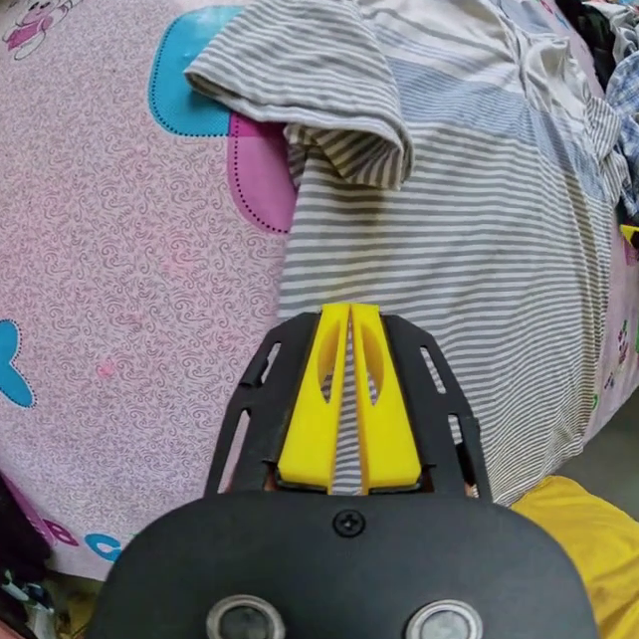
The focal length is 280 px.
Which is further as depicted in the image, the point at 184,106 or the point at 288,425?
the point at 184,106

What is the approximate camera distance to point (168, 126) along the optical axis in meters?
0.165

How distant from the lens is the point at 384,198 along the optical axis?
21.0 cm

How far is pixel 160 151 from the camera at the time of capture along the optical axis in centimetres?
16.9

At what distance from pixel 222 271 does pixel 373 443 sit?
0.173 m

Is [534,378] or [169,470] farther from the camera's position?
[534,378]

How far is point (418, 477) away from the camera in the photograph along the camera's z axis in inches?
2.39

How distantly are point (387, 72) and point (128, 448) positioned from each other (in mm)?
385

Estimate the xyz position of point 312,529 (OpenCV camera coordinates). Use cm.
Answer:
(-0.2, 4.2, 4.7)

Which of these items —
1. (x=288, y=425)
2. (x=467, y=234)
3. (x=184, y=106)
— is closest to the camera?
(x=288, y=425)

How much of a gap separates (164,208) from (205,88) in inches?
3.91

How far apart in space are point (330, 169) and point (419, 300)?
13.3cm

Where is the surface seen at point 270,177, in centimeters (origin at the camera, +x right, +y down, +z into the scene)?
(-3.9, -10.7, 19.5)

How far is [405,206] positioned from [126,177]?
225 millimetres

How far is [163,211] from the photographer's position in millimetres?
181

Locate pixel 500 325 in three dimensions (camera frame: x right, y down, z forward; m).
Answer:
(0.194, 0.008, 0.261)

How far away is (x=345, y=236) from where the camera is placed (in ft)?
0.688

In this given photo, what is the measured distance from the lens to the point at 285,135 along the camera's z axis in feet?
0.561

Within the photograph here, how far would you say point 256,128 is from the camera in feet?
0.594

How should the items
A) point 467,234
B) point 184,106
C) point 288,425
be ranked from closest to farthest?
1. point 288,425
2. point 184,106
3. point 467,234

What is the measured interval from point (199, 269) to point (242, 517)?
182mm

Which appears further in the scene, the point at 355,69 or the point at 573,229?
the point at 573,229

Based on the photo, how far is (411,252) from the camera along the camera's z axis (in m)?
0.225
